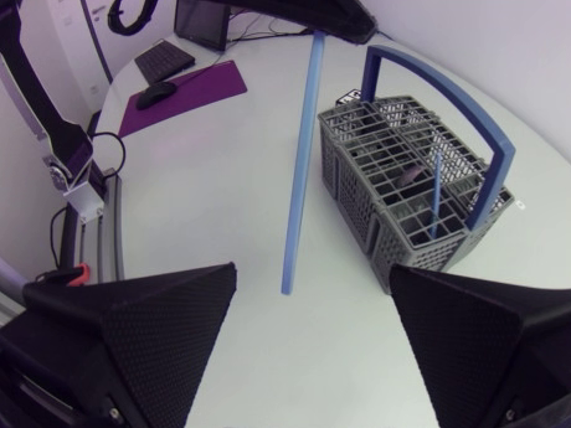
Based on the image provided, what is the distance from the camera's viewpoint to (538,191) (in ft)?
1.171

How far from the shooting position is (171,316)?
6.6cm

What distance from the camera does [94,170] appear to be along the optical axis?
405 mm

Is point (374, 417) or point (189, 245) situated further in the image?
point (189, 245)

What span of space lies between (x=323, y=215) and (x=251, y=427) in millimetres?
293

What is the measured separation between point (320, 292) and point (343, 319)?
0.043 meters

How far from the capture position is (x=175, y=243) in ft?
1.301

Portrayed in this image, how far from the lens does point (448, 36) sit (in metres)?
0.577

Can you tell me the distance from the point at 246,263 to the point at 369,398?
0.225m

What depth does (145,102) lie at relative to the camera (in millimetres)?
651

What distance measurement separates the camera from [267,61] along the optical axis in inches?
29.14

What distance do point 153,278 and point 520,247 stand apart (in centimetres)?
45.0

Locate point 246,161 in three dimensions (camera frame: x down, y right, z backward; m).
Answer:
(-0.089, -0.068, -0.480)

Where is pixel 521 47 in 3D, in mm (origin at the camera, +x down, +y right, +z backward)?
(-378, 529, -385)

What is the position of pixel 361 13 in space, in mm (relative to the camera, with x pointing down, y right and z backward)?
(-74, 26, -82)

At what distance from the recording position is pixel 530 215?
1.098ft

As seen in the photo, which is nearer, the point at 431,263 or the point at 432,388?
the point at 432,388

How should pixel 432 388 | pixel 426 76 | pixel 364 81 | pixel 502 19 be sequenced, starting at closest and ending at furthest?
1. pixel 432 388
2. pixel 426 76
3. pixel 364 81
4. pixel 502 19

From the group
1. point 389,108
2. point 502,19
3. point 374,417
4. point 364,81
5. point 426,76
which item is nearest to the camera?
point 426,76

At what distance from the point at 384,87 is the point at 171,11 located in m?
2.341

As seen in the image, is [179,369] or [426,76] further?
[426,76]

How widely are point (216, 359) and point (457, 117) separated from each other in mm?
621

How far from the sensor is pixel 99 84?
2.170 m
